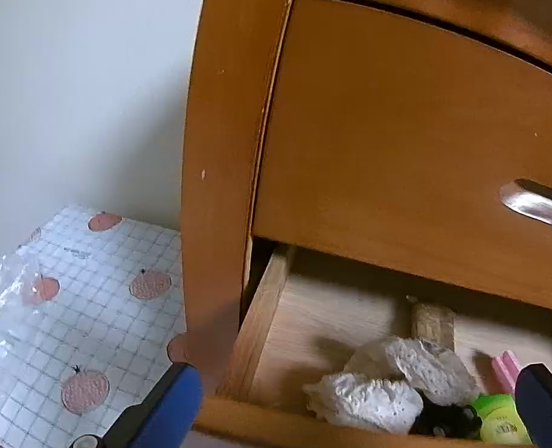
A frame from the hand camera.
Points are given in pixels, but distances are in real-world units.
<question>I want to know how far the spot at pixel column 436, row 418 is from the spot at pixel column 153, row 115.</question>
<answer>About 61.2 cm apart.</answer>
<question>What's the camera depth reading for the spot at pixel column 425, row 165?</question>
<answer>About 18.2 cm.</answer>
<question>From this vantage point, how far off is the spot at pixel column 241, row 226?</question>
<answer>Roughly 22.2 cm.</answer>
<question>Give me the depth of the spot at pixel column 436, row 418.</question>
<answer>Around 19.2 cm.</answer>
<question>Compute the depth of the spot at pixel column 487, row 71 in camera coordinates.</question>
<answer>Looks like 14.8 cm.</answer>
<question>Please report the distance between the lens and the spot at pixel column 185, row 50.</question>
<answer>Close to 54.5 cm.</answer>
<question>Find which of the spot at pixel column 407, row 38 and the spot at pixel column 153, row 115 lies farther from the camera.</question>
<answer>I think the spot at pixel column 153, row 115.</answer>
